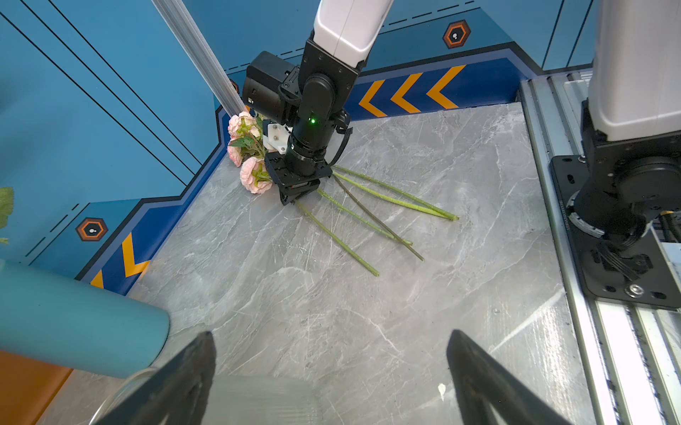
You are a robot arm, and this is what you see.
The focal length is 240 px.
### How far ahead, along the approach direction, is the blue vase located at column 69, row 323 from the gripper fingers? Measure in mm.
The blue vase located at column 69, row 323 is 143 mm ahead.

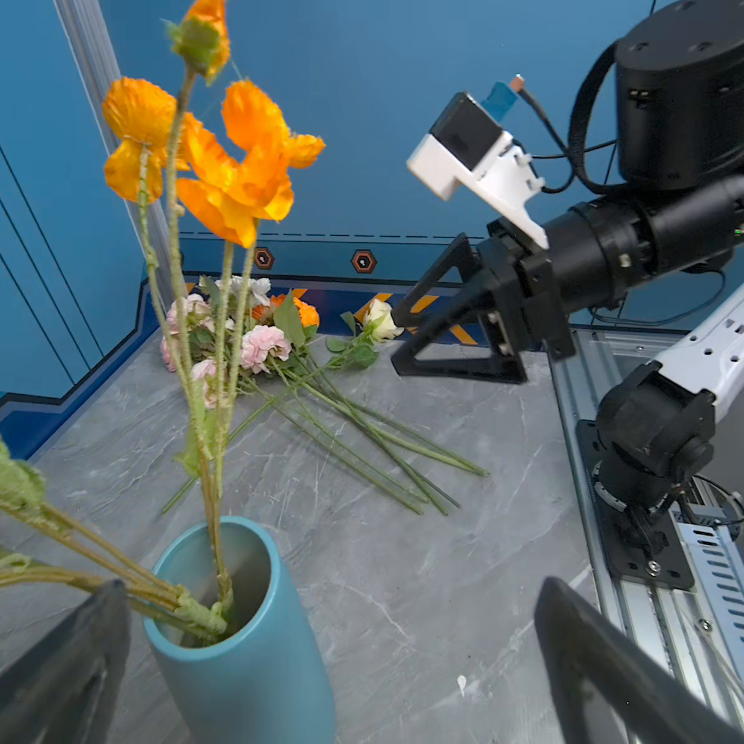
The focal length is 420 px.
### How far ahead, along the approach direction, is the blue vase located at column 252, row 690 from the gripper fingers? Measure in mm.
The blue vase located at column 252, row 690 is 58 mm ahead.

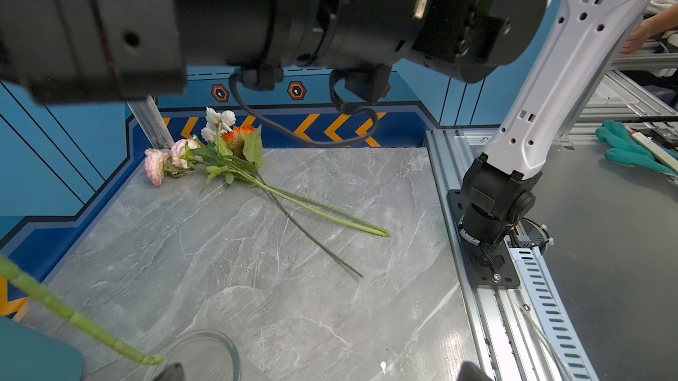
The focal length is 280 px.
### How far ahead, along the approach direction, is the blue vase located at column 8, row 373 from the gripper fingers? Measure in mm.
The blue vase located at column 8, row 373 is 142 mm ahead.

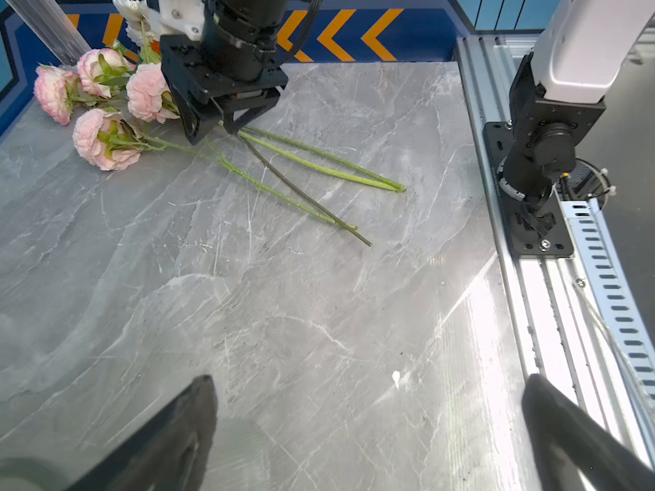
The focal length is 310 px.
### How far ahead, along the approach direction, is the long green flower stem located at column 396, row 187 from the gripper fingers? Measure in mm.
The long green flower stem located at column 396, row 187 is 316 mm ahead.

